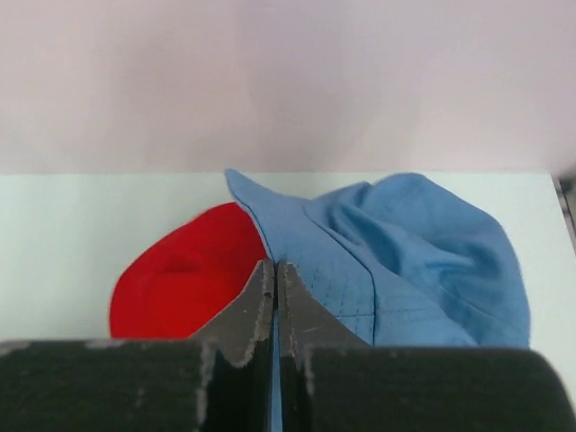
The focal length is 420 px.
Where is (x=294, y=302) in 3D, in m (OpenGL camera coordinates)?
(0.002, -0.021, -0.102)

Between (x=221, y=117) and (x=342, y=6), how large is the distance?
0.575 feet

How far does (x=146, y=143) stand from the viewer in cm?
47.9

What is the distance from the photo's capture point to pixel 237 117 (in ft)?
1.455

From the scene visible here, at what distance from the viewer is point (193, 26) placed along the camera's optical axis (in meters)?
0.333

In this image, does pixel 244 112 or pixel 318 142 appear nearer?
pixel 244 112

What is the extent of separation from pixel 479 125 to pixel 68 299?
1.695ft

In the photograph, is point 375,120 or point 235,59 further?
point 375,120

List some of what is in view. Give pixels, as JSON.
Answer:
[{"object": "red hat", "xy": [185, 284]}]

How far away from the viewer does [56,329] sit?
1.515 feet

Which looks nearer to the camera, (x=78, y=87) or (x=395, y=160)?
(x=78, y=87)

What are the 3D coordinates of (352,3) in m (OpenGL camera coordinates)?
(0.049, 0.163, -0.319)

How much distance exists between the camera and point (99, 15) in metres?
0.318

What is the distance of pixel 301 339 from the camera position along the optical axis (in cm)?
8.0

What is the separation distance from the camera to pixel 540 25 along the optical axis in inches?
13.70

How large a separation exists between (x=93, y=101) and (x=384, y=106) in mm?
297

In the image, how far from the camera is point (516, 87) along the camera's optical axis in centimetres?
41.7
